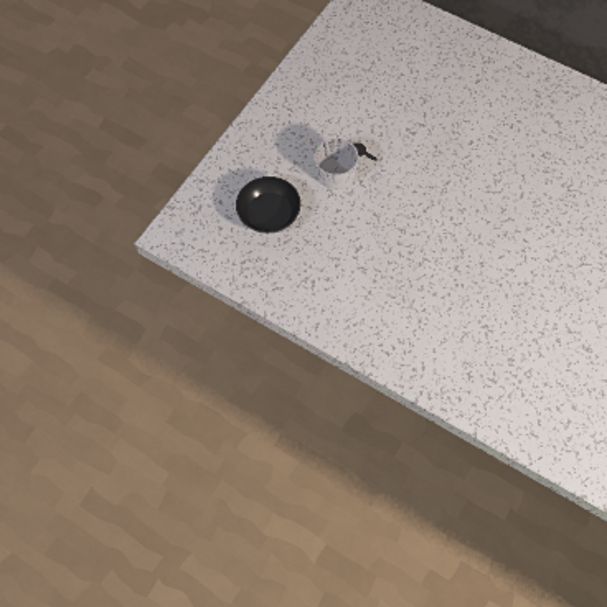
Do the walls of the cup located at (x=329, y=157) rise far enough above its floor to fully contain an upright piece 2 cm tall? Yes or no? yes
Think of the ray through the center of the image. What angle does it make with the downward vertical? around 25 deg
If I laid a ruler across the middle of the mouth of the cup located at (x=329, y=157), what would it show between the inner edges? around 5 cm
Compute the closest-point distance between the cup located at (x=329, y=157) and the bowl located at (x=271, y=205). around 4 cm
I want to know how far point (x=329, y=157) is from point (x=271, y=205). around 10 cm
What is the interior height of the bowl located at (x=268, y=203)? around 2 cm
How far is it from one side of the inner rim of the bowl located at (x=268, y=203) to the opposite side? around 8 cm
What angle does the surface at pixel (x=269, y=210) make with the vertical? around 90 deg
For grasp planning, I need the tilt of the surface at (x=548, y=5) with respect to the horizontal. around 90 deg
